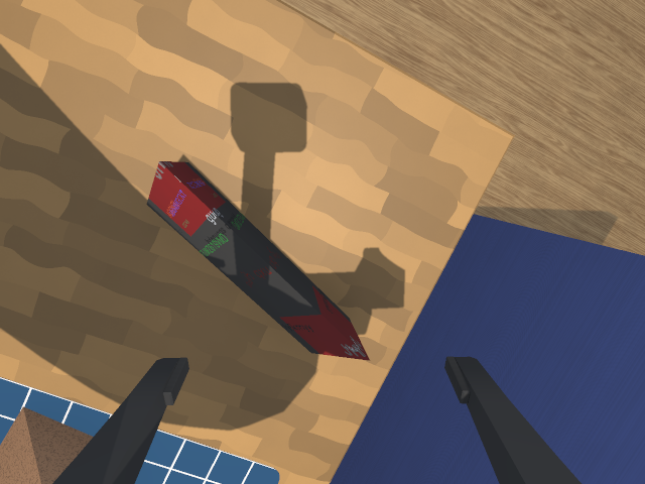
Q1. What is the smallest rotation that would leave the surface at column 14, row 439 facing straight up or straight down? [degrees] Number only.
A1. 48

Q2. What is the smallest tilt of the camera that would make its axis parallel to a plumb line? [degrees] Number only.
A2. 14

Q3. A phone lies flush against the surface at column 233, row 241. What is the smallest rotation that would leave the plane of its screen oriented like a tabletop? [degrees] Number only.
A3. 58

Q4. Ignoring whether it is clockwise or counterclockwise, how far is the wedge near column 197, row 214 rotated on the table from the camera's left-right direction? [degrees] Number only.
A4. 46

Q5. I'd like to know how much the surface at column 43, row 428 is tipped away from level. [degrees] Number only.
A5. 90

